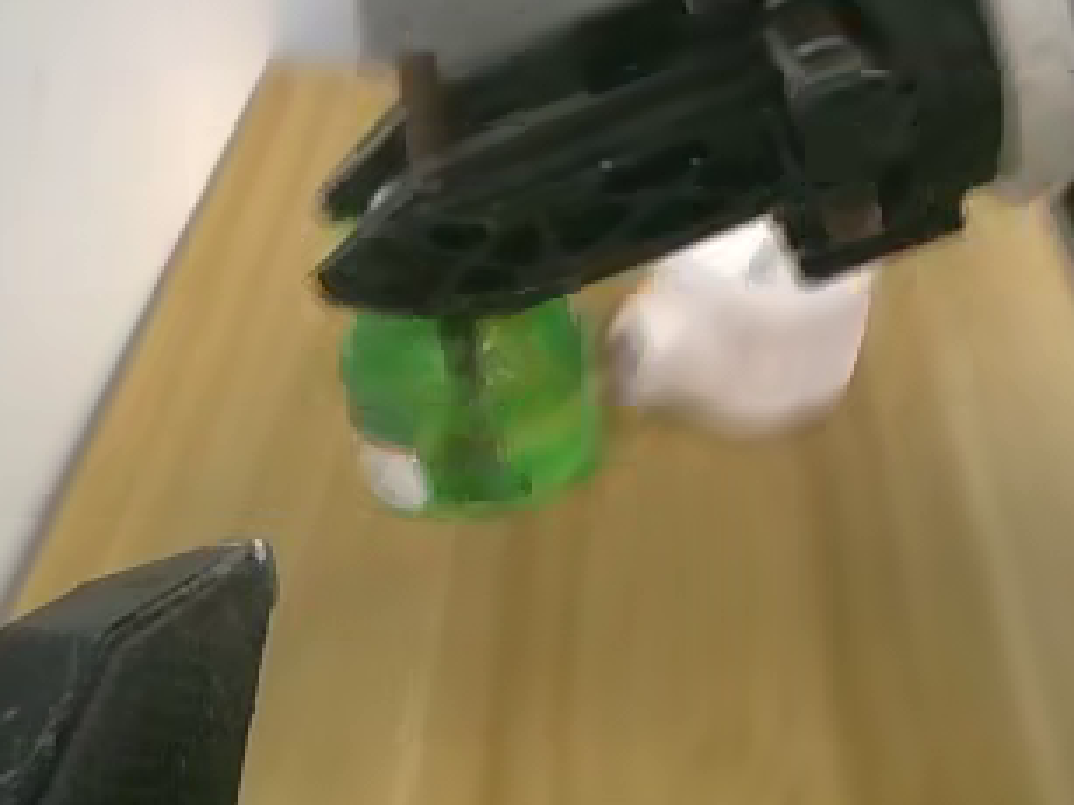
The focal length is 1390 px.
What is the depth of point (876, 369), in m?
0.421
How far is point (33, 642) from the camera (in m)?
0.077
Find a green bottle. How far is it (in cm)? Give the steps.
Pixel: (477, 418)
Edges: (353, 417), (601, 404)
Span in pixels = sqrt((601 - 353)^2 + (417 - 404)^2) = 248 px
True span ≈ 4.6 cm
Distance = focal length * true span / span in pixels = 1390 * 4.6 / 248 = 25.8 cm
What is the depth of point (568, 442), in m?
0.253
